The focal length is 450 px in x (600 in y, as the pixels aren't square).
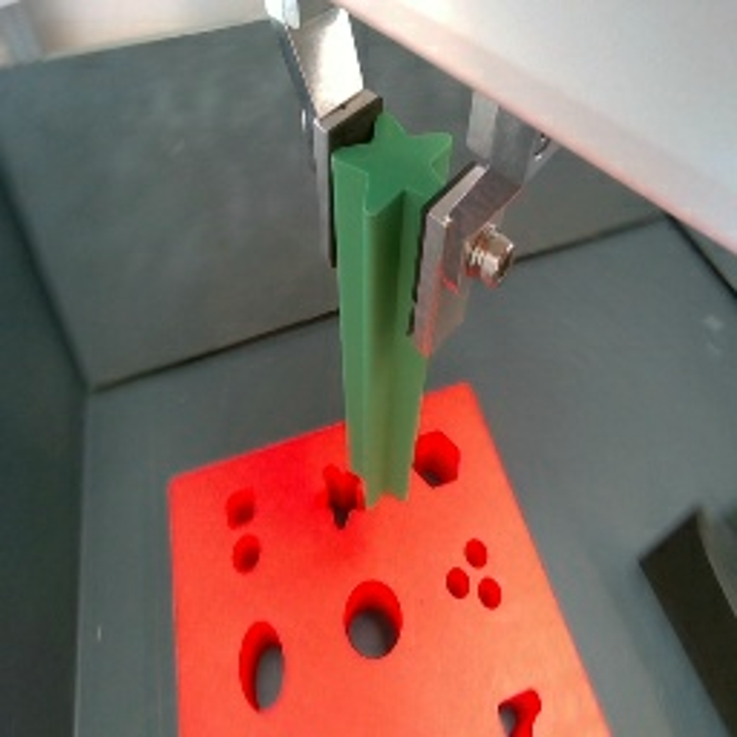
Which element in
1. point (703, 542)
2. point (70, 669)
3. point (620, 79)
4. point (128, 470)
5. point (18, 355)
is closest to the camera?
point (620, 79)

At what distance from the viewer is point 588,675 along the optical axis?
0.30 meters

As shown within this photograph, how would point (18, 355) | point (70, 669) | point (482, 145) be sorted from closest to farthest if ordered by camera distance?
1. point (482, 145)
2. point (70, 669)
3. point (18, 355)

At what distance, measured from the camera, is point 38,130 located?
363 mm

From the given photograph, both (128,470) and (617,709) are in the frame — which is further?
(128,470)

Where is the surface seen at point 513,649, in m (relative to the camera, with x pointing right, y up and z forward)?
(0.092, -0.124, 0.267)

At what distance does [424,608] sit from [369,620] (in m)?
0.05

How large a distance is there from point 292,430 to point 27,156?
0.897 feet

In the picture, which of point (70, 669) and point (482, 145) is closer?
point (482, 145)

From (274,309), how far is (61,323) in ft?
0.61

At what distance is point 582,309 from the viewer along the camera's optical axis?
1.498ft

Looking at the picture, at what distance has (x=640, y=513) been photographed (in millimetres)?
357

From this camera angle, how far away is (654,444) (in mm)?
386

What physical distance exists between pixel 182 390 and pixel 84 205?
5.60 inches

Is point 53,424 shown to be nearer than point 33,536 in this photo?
No

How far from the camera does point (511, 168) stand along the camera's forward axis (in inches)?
4.02

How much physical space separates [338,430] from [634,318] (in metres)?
0.32

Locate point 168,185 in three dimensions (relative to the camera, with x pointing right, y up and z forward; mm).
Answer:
(-168, 122, 393)

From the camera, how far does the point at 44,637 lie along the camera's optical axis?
0.29 m

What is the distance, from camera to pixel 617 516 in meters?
0.36

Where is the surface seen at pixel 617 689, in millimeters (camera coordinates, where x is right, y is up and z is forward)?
(174, -161, 301)

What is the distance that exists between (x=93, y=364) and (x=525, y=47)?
42.3 centimetres

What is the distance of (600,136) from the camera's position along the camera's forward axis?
7.0cm
